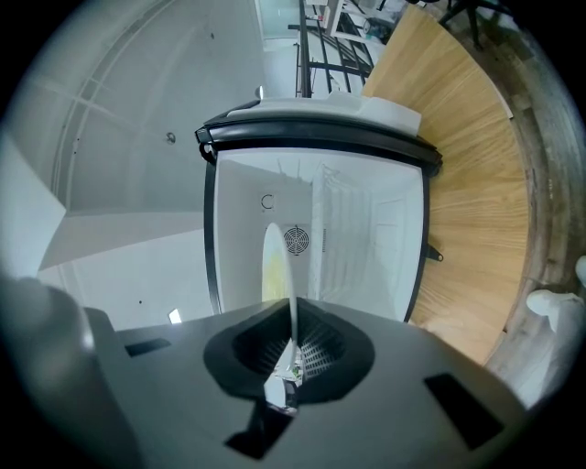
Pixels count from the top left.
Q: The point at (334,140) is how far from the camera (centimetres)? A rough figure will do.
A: 20 centimetres
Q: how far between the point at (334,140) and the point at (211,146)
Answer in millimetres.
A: 214 millimetres
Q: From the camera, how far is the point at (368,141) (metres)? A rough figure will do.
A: 0.19 metres
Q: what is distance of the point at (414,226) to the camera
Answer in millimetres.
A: 250 millimetres
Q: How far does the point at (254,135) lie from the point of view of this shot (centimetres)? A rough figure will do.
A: 18 centimetres
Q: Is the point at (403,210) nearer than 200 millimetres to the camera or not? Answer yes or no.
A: no
